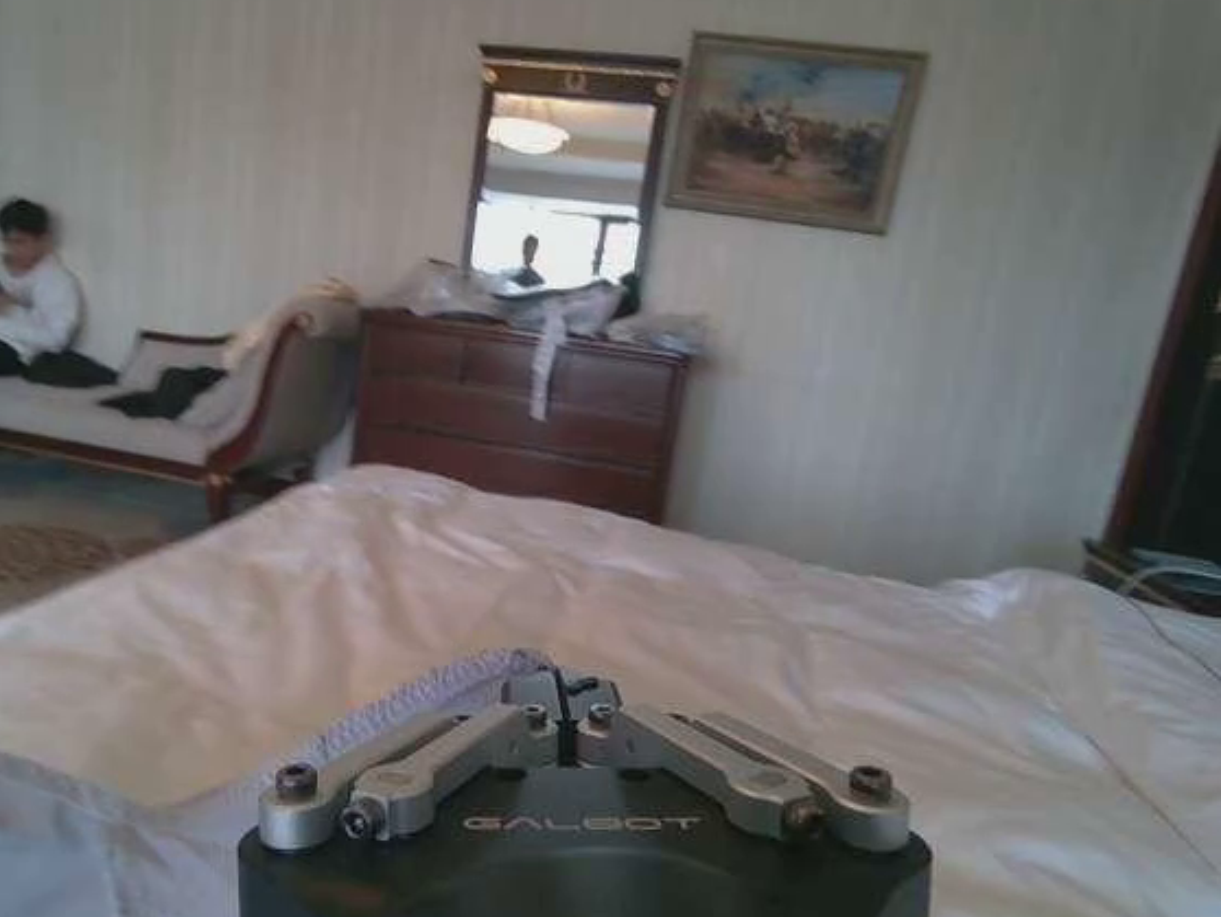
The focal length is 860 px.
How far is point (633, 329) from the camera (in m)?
2.952
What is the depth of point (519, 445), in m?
3.040
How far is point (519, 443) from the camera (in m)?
3.038
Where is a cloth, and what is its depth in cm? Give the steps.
Location: (42, 324)
Endpoints: (10, 272), (32, 357)
Size in the image = sqrt((32 - 10)**2 + (357 - 272)**2) = 88 px
Physical size ~ 39.3 cm
Depth = focal length * physical size / size in the image = 860 * 39.3 / 88 = 384.1 cm
